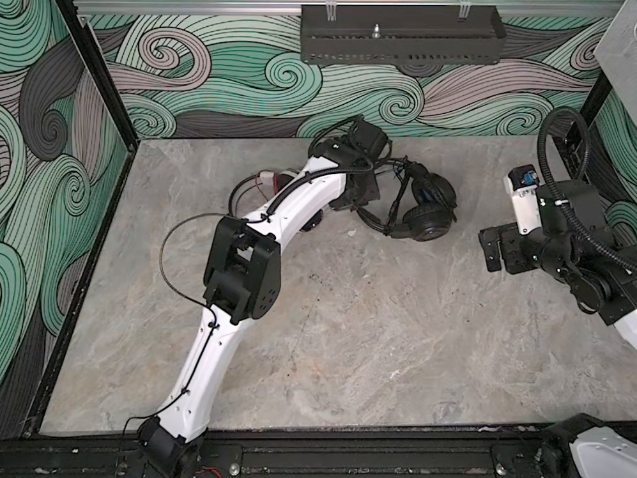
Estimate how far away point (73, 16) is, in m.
0.982
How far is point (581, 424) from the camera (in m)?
0.665
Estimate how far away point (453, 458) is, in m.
0.773
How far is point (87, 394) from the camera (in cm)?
83.0
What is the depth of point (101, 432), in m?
0.793
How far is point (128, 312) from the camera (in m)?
0.928
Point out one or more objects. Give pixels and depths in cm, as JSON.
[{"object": "black base mounting rail", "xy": [357, 473], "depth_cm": 76.1}]
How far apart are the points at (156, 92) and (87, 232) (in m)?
0.375
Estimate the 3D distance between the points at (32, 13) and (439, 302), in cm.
97.7
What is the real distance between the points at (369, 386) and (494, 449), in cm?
22.4
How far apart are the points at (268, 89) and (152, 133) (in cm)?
36.5
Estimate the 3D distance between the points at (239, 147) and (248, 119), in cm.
7.8
